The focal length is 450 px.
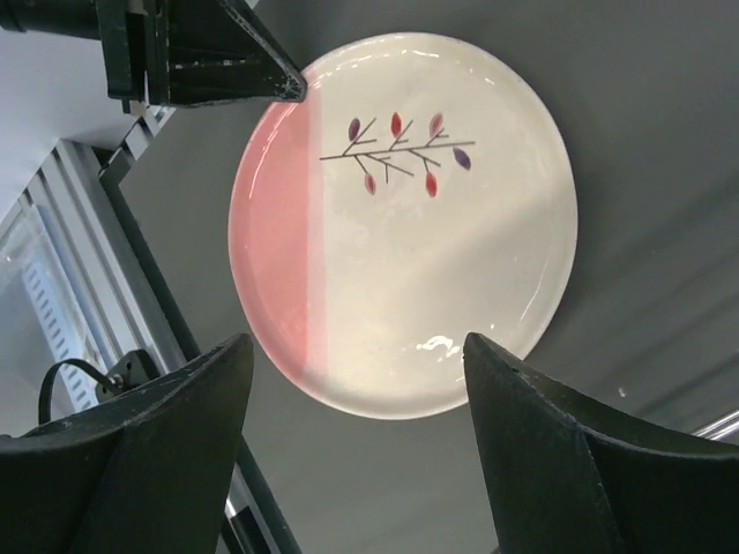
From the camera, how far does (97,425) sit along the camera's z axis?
0.07 m

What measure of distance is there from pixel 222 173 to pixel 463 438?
0.23 m

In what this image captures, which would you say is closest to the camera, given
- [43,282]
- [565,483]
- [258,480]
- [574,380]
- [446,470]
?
[565,483]

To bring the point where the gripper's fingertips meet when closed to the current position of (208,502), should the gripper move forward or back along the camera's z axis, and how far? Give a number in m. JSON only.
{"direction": "back", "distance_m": 0.044}

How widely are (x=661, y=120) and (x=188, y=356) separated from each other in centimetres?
33.0

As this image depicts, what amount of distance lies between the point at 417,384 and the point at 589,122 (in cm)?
15.6

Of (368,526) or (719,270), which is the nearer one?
(719,270)

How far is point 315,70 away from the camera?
265 millimetres

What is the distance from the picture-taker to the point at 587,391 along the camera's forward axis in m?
0.21

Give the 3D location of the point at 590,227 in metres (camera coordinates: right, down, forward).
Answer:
(0.103, -0.025, 0.210)

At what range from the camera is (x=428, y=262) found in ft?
0.80

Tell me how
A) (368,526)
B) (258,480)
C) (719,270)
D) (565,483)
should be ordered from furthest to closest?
(258,480) → (368,526) → (719,270) → (565,483)

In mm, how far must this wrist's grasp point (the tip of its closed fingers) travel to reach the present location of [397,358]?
108

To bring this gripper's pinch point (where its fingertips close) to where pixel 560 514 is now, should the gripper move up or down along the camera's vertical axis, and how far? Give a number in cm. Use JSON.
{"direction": "down", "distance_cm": 1.9}

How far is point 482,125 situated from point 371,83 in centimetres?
6.9

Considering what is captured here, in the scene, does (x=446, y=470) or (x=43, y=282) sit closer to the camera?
(x=446, y=470)

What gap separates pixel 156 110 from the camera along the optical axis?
14.53 inches

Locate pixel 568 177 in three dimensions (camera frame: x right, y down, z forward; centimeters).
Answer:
(9.4, -4.9, 21.2)

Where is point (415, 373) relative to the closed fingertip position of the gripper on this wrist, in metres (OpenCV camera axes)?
(0.029, 0.031, 0.099)

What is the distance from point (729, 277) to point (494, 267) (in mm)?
97

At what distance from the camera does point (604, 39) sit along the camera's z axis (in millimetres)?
204

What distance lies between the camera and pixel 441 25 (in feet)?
0.78

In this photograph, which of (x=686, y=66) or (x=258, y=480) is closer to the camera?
(x=686, y=66)

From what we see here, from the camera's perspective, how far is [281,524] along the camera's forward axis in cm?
32.5

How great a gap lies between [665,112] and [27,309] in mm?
540

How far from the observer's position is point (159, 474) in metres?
0.08

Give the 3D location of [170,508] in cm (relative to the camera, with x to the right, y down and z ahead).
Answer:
(-3.8, 4.3, 8.5)
